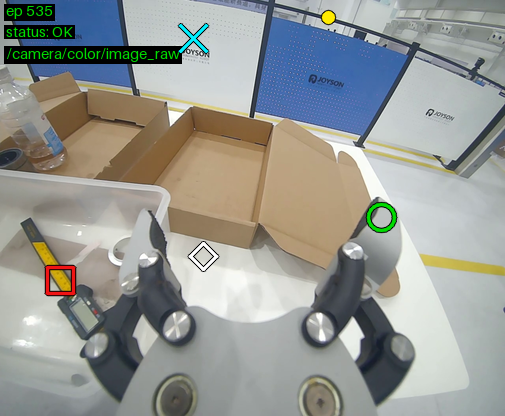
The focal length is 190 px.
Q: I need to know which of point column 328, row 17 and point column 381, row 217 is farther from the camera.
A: Point column 328, row 17 is further.
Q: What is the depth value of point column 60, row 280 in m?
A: I'd estimate 0.22m.
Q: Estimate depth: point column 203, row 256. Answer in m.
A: The camera is 0.28m from point column 203, row 256.
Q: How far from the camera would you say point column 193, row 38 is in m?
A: It's about 1.85m away.
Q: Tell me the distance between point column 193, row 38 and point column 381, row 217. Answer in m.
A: It's about 2.51m.
